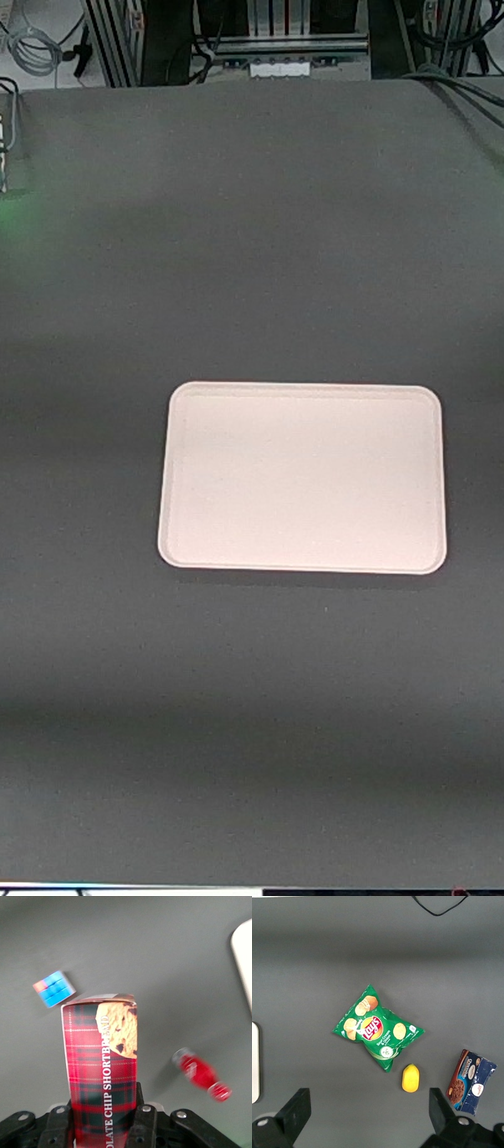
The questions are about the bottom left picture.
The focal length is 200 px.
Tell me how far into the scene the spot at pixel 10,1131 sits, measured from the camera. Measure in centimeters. 9.5 cm
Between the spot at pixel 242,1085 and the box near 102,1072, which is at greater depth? The spot at pixel 242,1085
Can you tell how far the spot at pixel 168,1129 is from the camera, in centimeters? 10.4 cm
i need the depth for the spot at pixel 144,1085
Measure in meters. 0.551 m
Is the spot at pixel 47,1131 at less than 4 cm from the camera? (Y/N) N
